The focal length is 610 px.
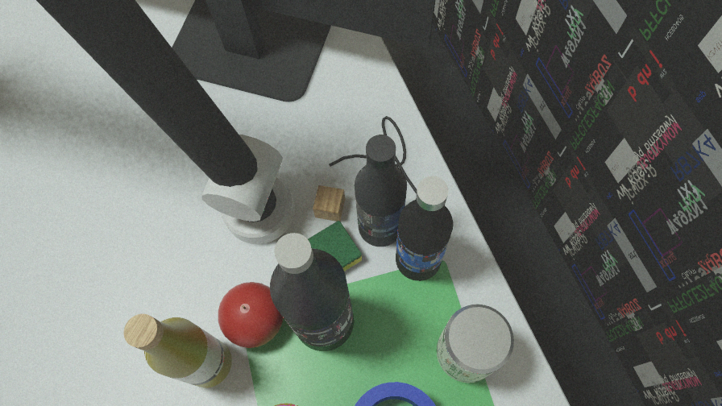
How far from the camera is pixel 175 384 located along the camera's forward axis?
751 millimetres

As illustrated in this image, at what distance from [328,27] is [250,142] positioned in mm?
309

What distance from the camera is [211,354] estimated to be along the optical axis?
26.29 inches

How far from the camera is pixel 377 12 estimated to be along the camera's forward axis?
77.4cm

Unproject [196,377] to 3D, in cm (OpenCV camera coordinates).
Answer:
(-18.0, 19.0, 66.5)

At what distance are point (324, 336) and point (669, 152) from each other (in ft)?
2.071

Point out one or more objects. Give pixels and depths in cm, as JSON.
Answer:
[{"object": "can", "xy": [475, 343], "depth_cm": 65.0}, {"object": "bottle", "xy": [311, 293], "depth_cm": 55.5}]

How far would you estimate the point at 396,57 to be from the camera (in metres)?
1.717

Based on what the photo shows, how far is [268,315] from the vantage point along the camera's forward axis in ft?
2.342

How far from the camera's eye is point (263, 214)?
2.554 ft

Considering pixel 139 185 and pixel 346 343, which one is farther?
pixel 139 185

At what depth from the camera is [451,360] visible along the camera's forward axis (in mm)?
656

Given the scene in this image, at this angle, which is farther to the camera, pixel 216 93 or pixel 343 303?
pixel 216 93

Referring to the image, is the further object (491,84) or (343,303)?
(491,84)

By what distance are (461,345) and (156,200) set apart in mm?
461

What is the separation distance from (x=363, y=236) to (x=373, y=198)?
0.143 m

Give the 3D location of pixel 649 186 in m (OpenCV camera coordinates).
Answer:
(0.487, -0.028, 1.031)

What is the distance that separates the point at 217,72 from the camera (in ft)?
2.973
